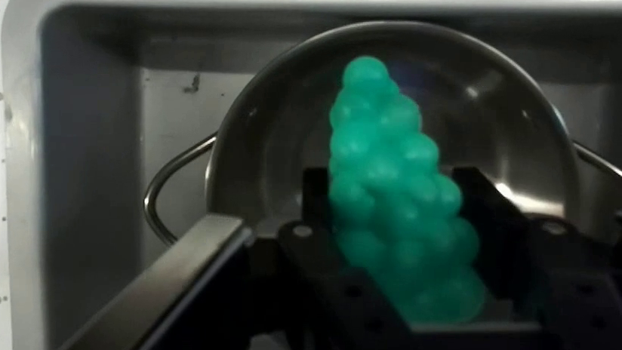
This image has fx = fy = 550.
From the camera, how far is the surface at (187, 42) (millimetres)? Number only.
241
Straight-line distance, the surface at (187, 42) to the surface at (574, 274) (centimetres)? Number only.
18.8
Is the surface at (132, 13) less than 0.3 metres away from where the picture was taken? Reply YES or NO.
YES.
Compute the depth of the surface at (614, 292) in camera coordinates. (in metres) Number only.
0.099
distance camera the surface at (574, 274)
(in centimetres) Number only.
10.4
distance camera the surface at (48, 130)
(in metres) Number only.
0.199
